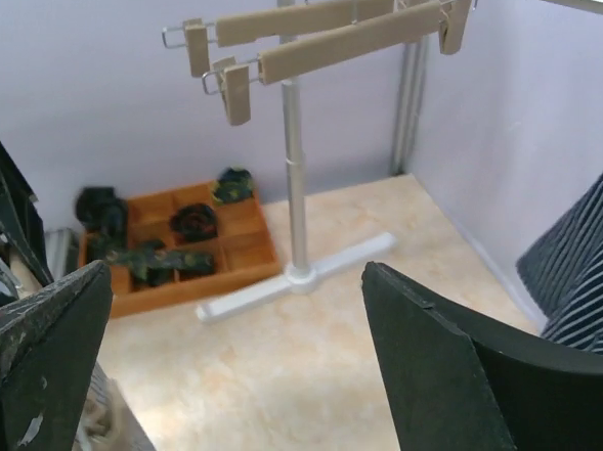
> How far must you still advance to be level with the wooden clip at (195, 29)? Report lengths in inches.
12.6 in
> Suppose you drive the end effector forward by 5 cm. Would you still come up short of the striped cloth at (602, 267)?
yes
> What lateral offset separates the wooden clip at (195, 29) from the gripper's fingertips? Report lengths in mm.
left 49 mm
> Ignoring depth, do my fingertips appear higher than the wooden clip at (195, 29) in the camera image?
no
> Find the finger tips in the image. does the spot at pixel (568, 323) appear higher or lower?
lower
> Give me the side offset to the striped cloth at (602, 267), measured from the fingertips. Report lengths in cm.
right 24.6 cm
